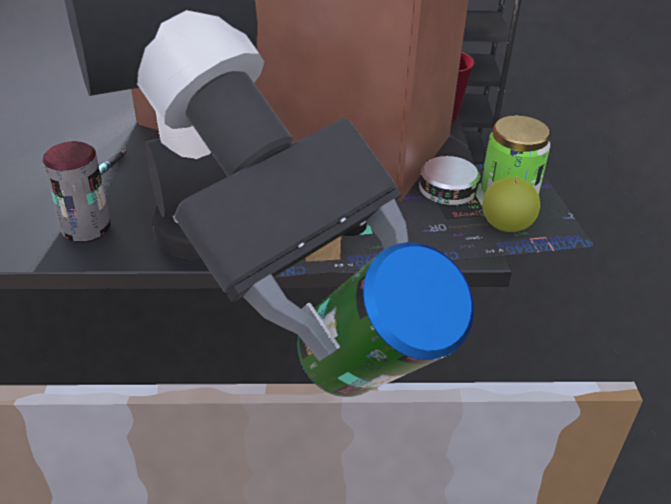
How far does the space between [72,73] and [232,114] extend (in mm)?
1041

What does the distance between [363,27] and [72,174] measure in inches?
16.14

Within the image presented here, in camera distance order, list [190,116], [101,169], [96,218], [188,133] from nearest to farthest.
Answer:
[190,116]
[188,133]
[96,218]
[101,169]

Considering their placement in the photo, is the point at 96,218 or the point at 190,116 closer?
the point at 190,116

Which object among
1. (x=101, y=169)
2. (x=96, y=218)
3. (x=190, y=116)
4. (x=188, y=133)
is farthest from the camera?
(x=101, y=169)

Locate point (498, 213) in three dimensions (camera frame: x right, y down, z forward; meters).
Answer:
(0.216, -0.051, 0.971)

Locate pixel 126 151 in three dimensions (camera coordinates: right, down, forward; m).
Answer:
(-0.329, -0.158, 1.135)

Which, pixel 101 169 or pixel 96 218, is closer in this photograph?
pixel 96 218

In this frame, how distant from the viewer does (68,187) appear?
0.907m

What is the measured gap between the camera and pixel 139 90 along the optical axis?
1.163m

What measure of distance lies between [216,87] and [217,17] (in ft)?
0.141

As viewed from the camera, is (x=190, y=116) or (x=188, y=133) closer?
(x=190, y=116)

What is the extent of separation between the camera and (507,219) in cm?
96.9

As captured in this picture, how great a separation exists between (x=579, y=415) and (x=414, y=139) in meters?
0.508

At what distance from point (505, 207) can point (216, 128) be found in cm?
60.2

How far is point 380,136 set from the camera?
3.293 ft

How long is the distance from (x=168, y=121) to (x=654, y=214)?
197.5 centimetres

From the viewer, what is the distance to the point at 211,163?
2.909 feet

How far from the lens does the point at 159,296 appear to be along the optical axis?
1822mm

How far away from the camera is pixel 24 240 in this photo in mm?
968

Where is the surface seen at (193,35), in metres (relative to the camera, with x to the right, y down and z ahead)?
(-0.085, -0.129, 0.429)

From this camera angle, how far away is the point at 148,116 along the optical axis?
3.899 feet

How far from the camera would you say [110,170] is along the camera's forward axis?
1102 mm
